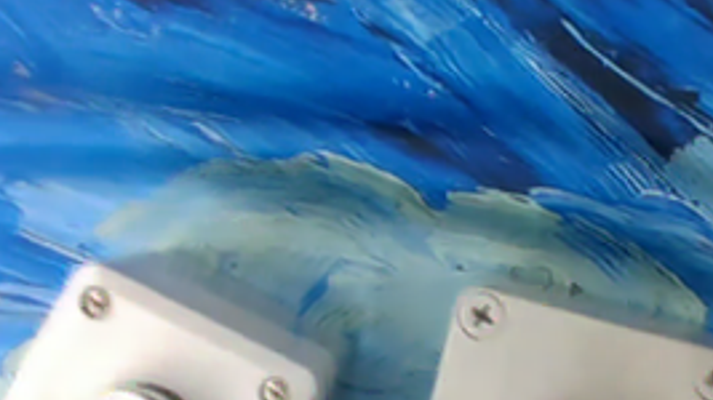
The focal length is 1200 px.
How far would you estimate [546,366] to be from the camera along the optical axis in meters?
0.299

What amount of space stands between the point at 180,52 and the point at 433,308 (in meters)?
0.112

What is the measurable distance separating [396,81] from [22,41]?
0.119 metres

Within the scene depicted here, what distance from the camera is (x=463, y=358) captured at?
306 mm

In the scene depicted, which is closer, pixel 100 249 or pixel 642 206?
pixel 642 206

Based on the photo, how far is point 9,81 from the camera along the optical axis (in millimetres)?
390

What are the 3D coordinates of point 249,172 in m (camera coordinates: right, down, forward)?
(-0.033, -0.009, 0.379)

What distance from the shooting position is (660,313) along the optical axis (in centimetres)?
36.1

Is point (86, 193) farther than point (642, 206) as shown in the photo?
Yes

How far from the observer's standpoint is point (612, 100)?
1.189 feet

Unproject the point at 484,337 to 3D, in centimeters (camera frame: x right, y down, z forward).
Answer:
(3.3, 3.5, 30.5)

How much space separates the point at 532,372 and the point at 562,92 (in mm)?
102

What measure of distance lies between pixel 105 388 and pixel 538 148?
14.4 centimetres

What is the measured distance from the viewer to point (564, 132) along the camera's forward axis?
365mm

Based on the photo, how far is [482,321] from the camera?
30.6 cm

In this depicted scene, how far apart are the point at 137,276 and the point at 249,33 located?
9.0 centimetres

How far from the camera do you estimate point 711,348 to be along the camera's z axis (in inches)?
11.45

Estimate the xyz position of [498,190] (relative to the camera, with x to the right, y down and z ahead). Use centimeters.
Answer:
(4.3, -0.3, 36.8)

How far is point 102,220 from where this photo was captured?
38.6cm

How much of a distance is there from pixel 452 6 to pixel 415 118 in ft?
0.120
